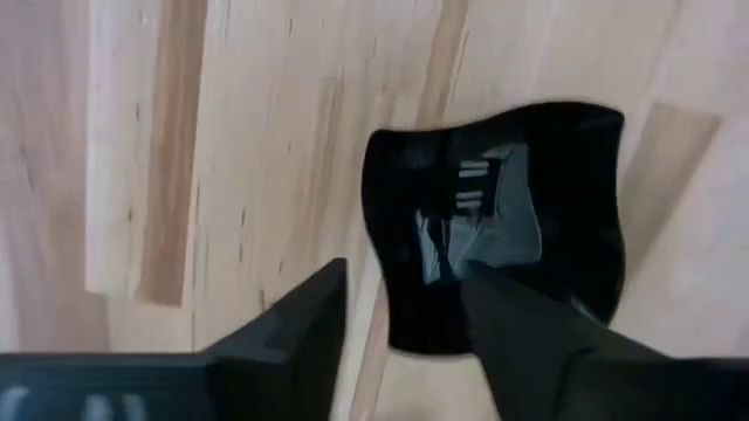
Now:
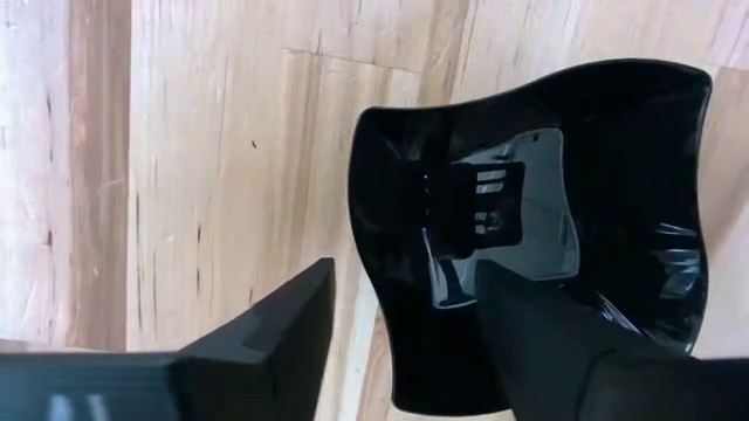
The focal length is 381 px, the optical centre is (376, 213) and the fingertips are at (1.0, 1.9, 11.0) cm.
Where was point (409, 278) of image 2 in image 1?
[407, 260]
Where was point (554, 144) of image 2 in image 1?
[521, 155]
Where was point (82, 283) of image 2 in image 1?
[151, 249]
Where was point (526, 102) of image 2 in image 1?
[501, 125]
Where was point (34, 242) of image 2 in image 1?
[118, 217]
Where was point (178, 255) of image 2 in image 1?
[226, 231]
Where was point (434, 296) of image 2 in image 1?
[426, 276]
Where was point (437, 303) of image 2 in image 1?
[428, 282]
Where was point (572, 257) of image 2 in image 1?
[536, 248]
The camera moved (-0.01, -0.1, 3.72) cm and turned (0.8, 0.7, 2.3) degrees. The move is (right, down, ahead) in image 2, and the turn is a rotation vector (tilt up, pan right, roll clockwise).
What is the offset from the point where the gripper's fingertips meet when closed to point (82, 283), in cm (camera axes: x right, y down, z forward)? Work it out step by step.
In image 1: (151, 249)
Lens distortion: small
Corrected for the turn = (151, 249) rotated by (-0.8, -0.7, -2.3) degrees = (146, 264)
Shift in x = 146 - 82 = 64 px
Pixels from centre = 146 - 376 = -230 px
Depth = (focal length * move right - pixels from centre * move ahead) / shift = (381 * (-0.01) - (-230) * 3.72) / 64 = (-3.81 - (-855.6)) / 64 = 851.79 / 64 = 13.3 cm
Right of the camera = (x - centre x) * depth / focal length = (82 - 376) * 13.3 / 381 = -10.3 cm
Down from the camera = (y - centre y) * depth / focal length = (283 - 213) * 13.3 / 381 = 2.4 cm
From the fingertips = (right, down, depth) - fingertips = (-10.3, 2.4, 13.3) - (1.0, 1.9, 11.0) = (-11.3, 0.5, 2.3) cm
Is that point where the fingertips would close? no
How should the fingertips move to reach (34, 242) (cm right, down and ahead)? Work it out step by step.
In image 1: (118, 217)
Lens distortion: small
Corrected for the turn = (118, 217) rotated by (-0.8, -0.7, -2.3) degrees = (112, 233)
Shift in x = 112 - 34 = 78 px
Pixels from centre = 112 - 376 = -264 px
Depth = (focal length * move right - pixels from centre * move ahead) / shift = (381 * (-0.01) - (-264) * 3.72) / 78 = (-3.81 - (-982.08)) / 78 = 978.27 / 78 = 12.5 cm
Right of the camera: about -11.4 cm
Down from the camera: about 1.0 cm
From the fingertips = (right, down, depth) - fingertips = (-11.4, 1.0, 12.5) - (1.0, 1.9, 11.0) = (-12.4, -0.9, 1.5) cm
Is that point where the fingertips would close? no
